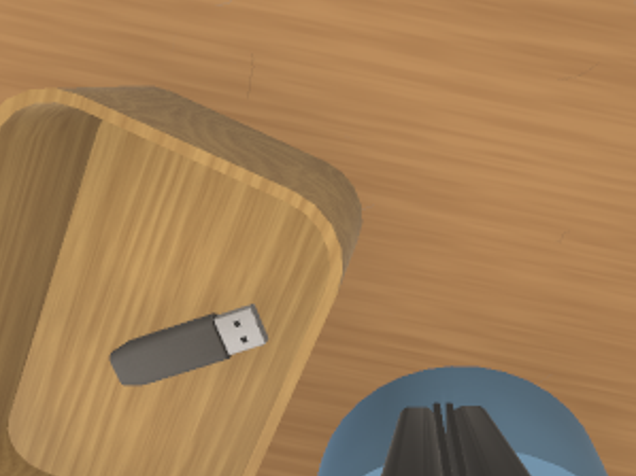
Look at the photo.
So how far away from us is the USB stick seen at (x=188, y=345) in this picture?
Answer:
0.201 m
The spot at (x=632, y=145) — depth?
Answer:
0.180 m
What's the distance from my viewpoint to the bin seen at (x=41, y=328)?
Answer:
0.216 m
From this vantage point, how far off is the spot at (x=201, y=296)?
Answer:
0.206 m
